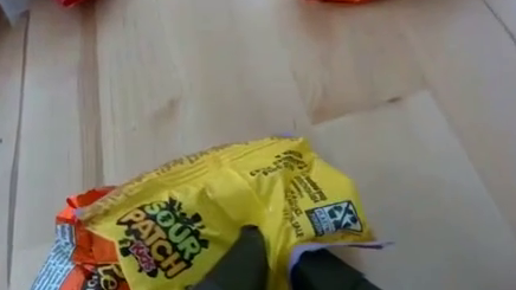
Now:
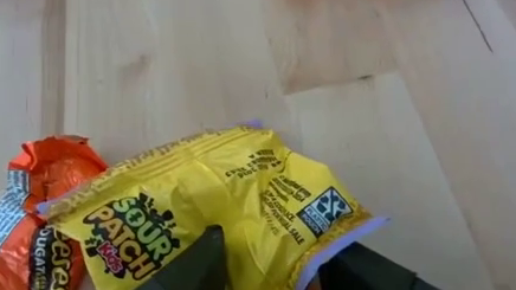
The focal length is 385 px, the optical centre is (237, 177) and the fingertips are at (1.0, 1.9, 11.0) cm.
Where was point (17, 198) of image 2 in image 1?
[65, 250]
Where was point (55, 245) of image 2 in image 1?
out of view
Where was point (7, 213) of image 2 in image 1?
[57, 266]
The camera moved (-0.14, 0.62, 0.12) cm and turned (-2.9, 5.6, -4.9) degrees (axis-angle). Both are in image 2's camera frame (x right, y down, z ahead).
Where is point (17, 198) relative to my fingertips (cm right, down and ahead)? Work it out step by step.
In image 1: (65, 250)
Lens distortion: small
Without the rotation = (65, 250) rotated by (2.9, -5.6, 4.9) degrees = (14, 216)
Shift in y = 216 - 198 = 18 px
Pixels from centre = 216 - 177 = 39 px
Depth = (focal length * move down - pixels from centre * move ahead) / shift = (385 * 0.62 - 39 * 0.12) / 18 = (238.7 - 4.68) / 18 = 234.02 / 18 = 13.0 cm
Right of the camera = (x - centre x) * depth / focal length = (17 - 237) * 13.0 / 385 = -7.4 cm
Down from the camera = (y - centre y) * depth / focal length = (198 - 177) * 13.0 / 385 = 0.7 cm
Offset = (right, down, depth) - fingertips = (-7.4, 0.7, 13.0) - (1.0, 1.9, 11.0) = (-8.4, -1.2, 2.0) cm
Would the fingertips close on that exact spot? no
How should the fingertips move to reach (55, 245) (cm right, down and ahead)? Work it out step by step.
In image 1: out of view, so can't triangulate
Depth by eye ≈ 11.7 cm
Right of the camera = (x - centre x) * depth / focal length = (55 - 237) * 11.7 / 385 = -5.5 cm
Down from the camera = (y - centre y) * depth / focal length = (245 - 177) * 11.7 / 385 = 2.1 cm
Offset = (right, down, depth) - fingertips = (-5.5, 2.1, 11.7) - (1.0, 1.9, 11.0) = (-6.5, 0.2, 0.7) cm
Would the fingertips close on that exact spot? no
